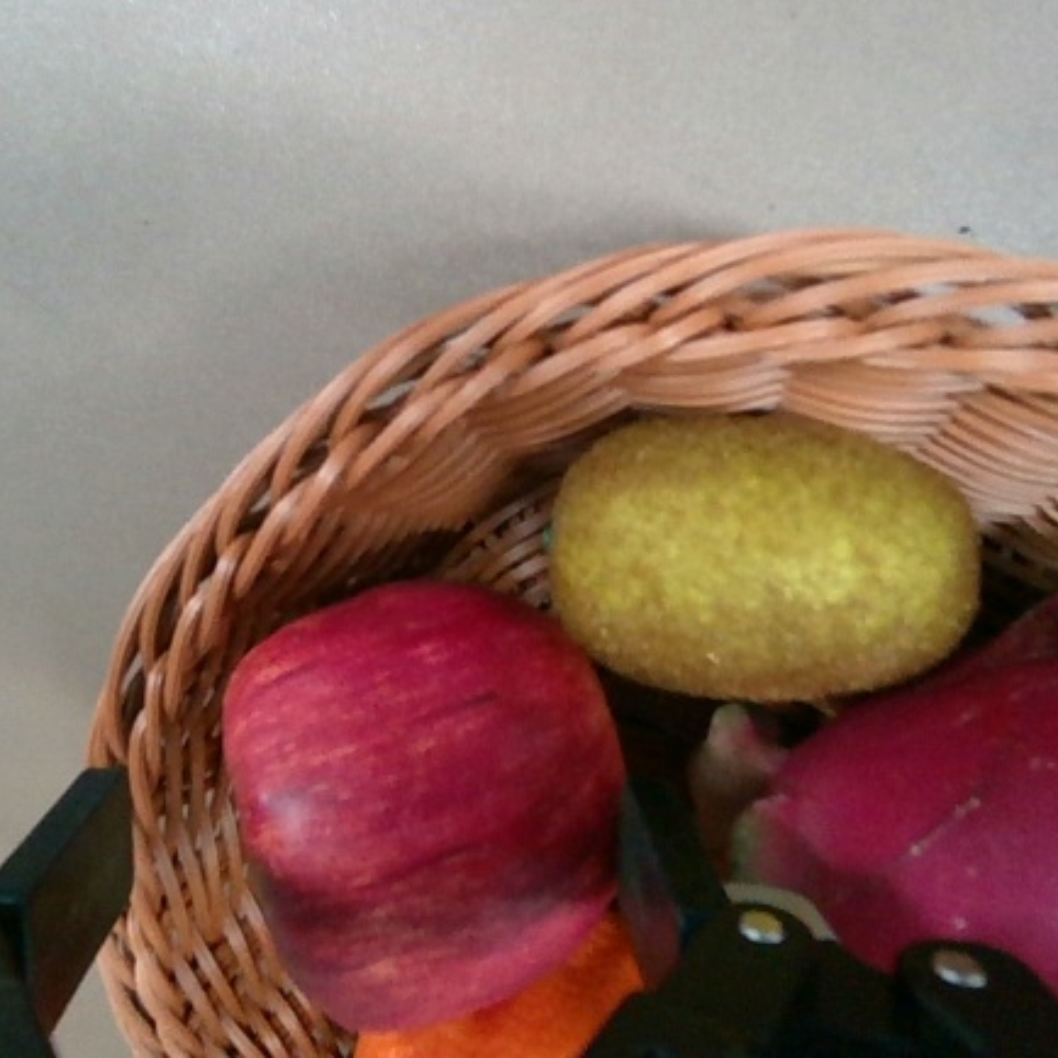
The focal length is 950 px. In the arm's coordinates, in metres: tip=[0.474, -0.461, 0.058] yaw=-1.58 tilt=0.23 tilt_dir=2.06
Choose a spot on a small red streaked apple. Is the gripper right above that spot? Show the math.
Small red streaked apple: at (422, 795)
Where the gripper would land: (374, 840)
Gap right in the picture ≈ 0.015 m
Gap up in the picture ≈ 0.022 m
Picture right, in the arm's axes = (cos(yaw), sin(yaw)) = (cos(-1.58), sin(-1.58)) = (-0.009, -1.000)
Picture up, in the arm's axes = (-sin(yaw), cos(yaw)) = (1.000, -0.009)
Move = gap right × picture right + gap up × picture up = 0.015 × (-0.009, -1.000) + 0.022 × (1.000, -0.009) = (0.022, -0.015) m
Target = tip + move = (0.474, -0.461) + (0.022, -0.015) = (0.496, -0.476) m
Distance to move = √(0.022² + (-0.015)²) = 0.027 m
Lined up (within 0.02 m)? 0.027 ≥ 0.02, so no
